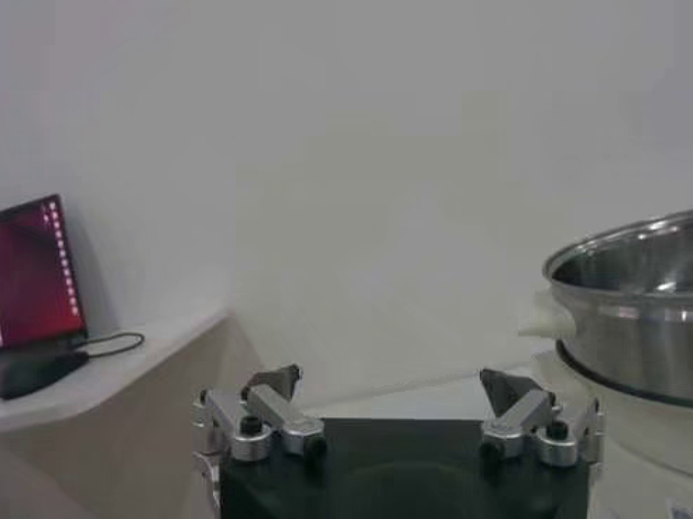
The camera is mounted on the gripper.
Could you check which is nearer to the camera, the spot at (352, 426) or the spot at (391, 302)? the spot at (352, 426)
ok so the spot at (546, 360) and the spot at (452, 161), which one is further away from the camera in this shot the spot at (452, 161)
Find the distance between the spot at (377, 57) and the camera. approximately 69.4cm
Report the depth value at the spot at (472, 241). approximately 71.0cm
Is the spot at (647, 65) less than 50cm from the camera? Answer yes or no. no
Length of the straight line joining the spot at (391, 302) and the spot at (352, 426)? approximately 58.9cm
